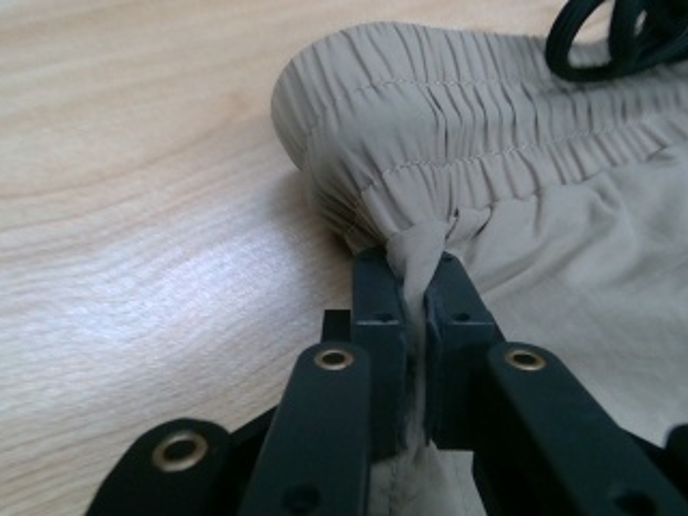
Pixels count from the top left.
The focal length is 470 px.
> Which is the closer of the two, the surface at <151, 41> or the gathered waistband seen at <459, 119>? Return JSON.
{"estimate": "gathered waistband seen at <459, 119>"}
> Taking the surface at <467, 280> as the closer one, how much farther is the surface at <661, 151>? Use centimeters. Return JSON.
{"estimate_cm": 6.3}
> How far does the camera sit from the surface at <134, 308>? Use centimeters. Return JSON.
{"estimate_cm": 11.4}
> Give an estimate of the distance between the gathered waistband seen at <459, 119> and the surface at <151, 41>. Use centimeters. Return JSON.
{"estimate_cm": 9.8}
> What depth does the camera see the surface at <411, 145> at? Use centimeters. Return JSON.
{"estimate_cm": 10.2}
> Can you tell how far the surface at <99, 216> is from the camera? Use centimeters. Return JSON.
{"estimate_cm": 12.1}
